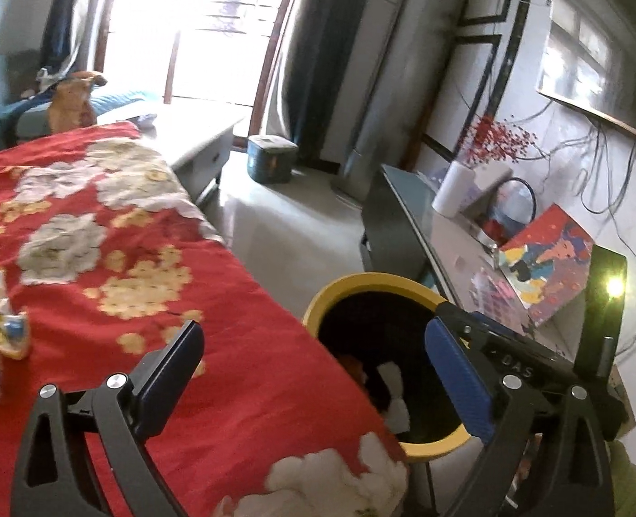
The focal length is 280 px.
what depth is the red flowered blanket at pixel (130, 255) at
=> 0.22 m
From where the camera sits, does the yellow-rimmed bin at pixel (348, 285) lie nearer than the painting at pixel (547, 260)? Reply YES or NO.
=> YES
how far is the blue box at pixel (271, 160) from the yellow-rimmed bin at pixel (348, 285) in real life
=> 1.39 m
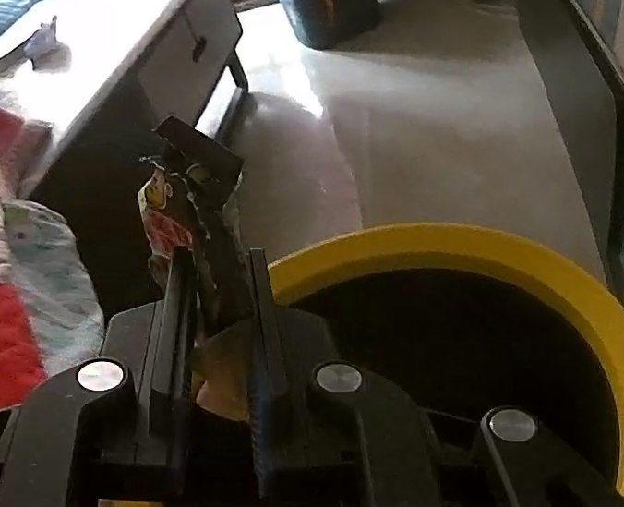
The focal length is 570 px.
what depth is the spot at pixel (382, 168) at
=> 1.20 m
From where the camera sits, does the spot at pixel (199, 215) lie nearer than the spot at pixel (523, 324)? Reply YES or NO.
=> YES
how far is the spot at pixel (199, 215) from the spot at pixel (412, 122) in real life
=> 1.23 m
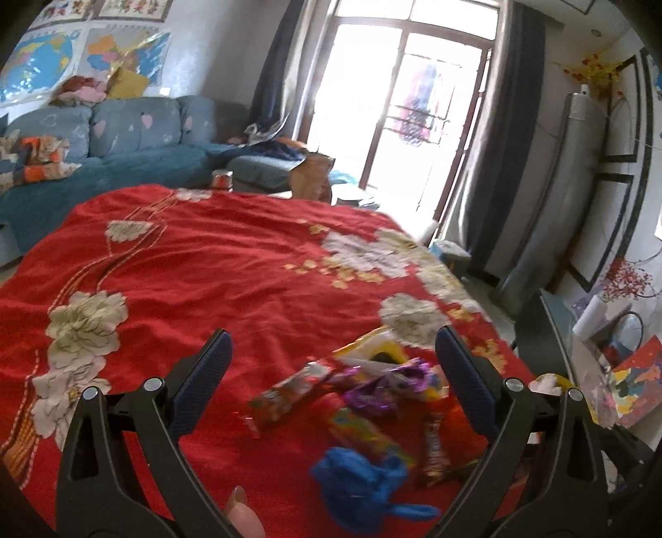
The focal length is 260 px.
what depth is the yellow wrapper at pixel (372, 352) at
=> 0.24 m
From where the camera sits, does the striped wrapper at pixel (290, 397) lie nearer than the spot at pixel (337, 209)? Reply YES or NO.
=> YES
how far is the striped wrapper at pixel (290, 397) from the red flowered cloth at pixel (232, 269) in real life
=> 0.20 m
